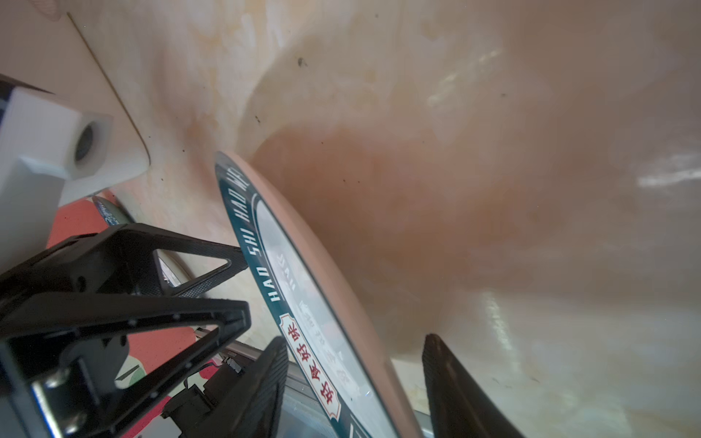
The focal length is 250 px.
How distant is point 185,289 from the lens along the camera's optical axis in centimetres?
18.0

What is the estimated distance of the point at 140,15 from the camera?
148 millimetres

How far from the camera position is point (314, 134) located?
115 millimetres

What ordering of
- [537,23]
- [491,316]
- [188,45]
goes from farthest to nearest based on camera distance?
[188,45], [491,316], [537,23]

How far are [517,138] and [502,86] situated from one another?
0.015 meters

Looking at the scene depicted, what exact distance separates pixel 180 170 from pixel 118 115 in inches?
2.97

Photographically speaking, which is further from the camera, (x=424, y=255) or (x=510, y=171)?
(x=424, y=255)

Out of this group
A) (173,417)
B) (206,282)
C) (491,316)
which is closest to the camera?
(491,316)

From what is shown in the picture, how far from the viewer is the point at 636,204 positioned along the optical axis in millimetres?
66

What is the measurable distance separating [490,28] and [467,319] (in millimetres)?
109

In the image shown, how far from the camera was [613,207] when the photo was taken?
2.70 inches

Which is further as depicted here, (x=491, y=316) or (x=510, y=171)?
(x=491, y=316)

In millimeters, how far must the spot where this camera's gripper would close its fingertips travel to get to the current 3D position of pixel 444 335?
63

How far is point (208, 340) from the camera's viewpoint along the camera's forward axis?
122mm

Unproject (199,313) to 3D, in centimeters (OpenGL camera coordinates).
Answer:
(-7.4, -4.7, -11.7)

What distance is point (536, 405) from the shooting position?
0.388ft

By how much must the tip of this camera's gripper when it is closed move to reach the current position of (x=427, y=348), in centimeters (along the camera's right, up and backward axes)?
(2.8, 0.3, 0.5)

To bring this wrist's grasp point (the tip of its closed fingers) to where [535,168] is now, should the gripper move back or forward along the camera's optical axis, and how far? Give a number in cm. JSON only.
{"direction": "back", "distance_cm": 2.0}

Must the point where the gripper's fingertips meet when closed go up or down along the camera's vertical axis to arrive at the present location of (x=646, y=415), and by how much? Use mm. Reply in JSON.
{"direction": "down", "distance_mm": 22}

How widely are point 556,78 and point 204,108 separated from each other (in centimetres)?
17.6

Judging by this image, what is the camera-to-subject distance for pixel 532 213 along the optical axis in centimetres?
8.0

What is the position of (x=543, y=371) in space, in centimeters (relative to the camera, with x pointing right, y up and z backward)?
(8.2, -6.6, -10.7)

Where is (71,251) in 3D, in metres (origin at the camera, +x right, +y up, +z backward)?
(-0.152, -0.021, -0.131)

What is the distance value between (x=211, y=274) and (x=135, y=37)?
0.159 metres

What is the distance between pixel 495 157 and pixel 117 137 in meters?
0.302

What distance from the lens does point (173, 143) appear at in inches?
8.04

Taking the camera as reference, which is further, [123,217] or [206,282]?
[123,217]
